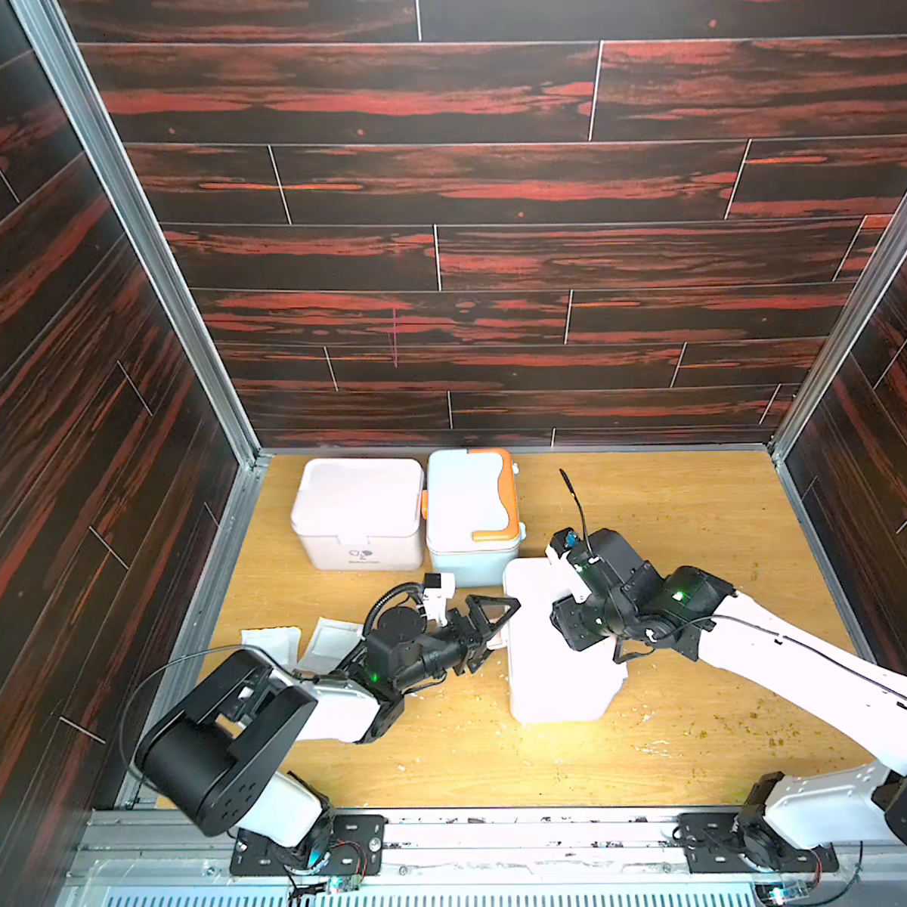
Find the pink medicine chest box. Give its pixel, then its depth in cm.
(349, 515), 93.1 cm
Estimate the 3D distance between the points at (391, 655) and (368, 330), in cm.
61.1
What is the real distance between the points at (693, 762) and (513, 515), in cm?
46.1
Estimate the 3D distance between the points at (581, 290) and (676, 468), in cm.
45.1
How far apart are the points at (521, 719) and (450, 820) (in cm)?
17.0
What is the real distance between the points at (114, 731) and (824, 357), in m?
1.36
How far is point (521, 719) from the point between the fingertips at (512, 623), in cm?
15.6
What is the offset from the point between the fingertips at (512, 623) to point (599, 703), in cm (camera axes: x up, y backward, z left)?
-11.4, 1.4, -12.7
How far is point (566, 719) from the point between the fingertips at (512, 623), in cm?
17.8
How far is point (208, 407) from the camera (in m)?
1.12
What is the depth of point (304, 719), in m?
0.48
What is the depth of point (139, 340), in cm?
88.7
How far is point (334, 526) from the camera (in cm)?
93.7
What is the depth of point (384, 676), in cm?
69.2
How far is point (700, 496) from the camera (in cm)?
114.2
